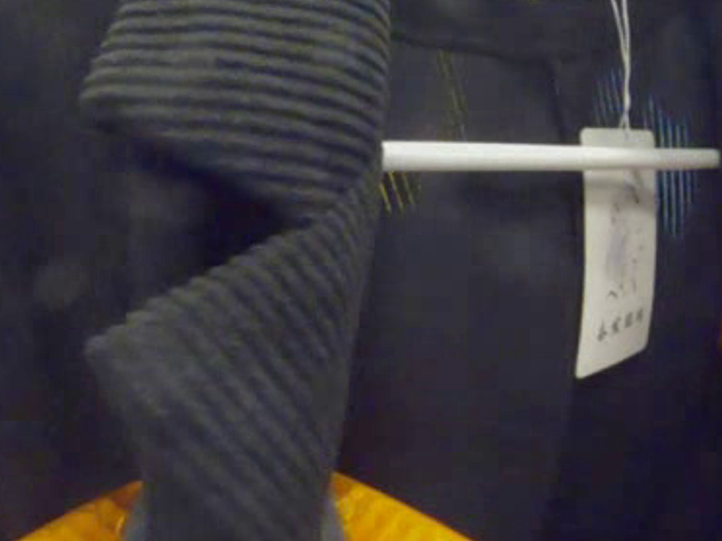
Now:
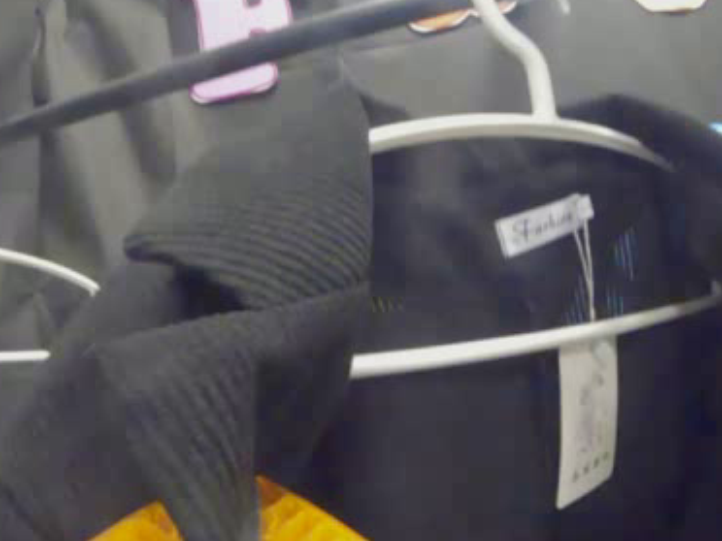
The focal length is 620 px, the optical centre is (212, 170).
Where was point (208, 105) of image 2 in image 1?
out of view
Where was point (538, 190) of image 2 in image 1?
out of view
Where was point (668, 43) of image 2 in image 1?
out of view
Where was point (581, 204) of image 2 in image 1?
out of view
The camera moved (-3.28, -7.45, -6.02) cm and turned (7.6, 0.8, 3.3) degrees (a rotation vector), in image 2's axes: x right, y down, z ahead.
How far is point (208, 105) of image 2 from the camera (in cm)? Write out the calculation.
Match in image 1: out of view, so can't triangulate
Depth ≈ 122.2 cm
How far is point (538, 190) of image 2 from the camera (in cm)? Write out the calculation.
Match in image 1: out of view, so can't triangulate
Depth ≈ 24.2 cm
